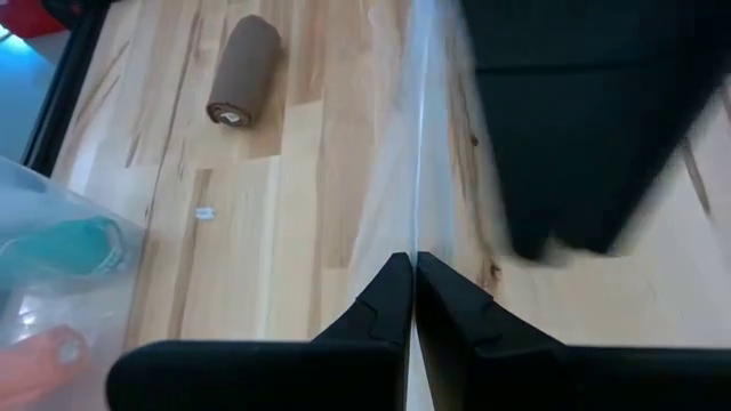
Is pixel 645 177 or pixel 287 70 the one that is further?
pixel 287 70

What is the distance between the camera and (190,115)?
383 mm

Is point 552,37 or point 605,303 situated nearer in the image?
point 552,37

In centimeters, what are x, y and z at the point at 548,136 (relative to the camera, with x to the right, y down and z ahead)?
(3.3, -1.4, 6.8)

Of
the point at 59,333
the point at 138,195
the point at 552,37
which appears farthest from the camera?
the point at 138,195

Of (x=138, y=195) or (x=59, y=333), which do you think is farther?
(x=138, y=195)

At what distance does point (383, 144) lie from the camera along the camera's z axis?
317 mm

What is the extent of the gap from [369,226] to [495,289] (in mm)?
103

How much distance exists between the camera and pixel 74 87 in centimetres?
43.9

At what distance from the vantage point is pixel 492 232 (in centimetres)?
26.8

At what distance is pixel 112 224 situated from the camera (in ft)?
1.030

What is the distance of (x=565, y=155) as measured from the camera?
0.068 metres

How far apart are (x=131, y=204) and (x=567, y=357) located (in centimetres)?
40.6

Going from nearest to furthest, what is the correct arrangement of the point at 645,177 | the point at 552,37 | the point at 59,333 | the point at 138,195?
1. the point at 552,37
2. the point at 645,177
3. the point at 59,333
4. the point at 138,195

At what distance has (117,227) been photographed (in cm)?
31.7

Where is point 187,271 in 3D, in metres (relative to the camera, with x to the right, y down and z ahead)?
(-0.154, 0.053, 0.312)

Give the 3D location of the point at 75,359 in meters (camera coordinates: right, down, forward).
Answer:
(-0.223, 0.114, 0.278)

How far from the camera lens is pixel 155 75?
1.381 feet

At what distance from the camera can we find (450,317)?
0.066 metres

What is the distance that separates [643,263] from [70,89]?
0.598 meters

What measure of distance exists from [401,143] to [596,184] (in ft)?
0.733

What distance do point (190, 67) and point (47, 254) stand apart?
238 mm

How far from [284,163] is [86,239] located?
6.76 inches
